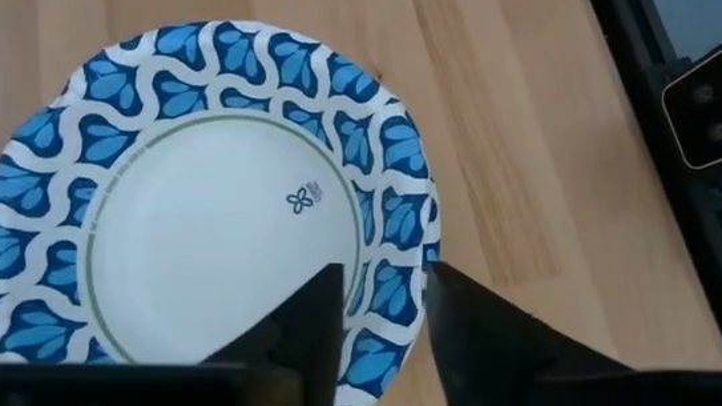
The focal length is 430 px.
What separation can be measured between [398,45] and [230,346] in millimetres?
202

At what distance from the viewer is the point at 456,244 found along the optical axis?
0.207m

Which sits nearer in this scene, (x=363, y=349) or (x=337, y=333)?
(x=337, y=333)

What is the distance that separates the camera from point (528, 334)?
6.8 cm

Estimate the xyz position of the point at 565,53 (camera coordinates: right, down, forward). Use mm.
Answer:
(104, -76, 222)

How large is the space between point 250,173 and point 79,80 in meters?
0.079

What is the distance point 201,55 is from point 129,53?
0.027m

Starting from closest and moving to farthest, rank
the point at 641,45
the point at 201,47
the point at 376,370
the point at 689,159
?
the point at 376,370, the point at 201,47, the point at 689,159, the point at 641,45

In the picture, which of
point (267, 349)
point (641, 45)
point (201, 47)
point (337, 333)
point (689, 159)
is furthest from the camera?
point (641, 45)

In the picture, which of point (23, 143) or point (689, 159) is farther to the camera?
point (689, 159)

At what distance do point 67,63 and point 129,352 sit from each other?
0.595 feet

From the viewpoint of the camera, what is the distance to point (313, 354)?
2.52 inches

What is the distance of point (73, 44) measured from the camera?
0.833 ft

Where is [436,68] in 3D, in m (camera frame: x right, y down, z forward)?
(0.039, -0.070, 0.227)

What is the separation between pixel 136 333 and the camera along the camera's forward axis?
188 millimetres

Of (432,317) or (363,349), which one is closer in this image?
(432,317)

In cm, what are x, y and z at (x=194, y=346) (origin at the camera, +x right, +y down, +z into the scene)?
(-7.5, 6.5, 18.9)

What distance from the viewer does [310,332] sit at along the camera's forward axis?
68 millimetres

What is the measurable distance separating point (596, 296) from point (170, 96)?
0.207m

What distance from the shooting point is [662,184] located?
206mm

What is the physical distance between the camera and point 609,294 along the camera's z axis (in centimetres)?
19.6

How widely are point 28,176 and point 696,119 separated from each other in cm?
28.4

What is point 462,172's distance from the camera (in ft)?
0.703
